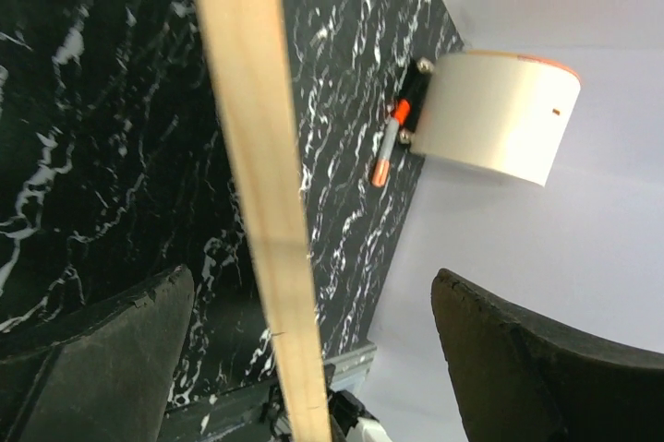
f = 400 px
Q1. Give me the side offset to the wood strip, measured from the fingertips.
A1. Left: 0.7 in.

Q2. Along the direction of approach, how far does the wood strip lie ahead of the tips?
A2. Roughly 1.1 in.

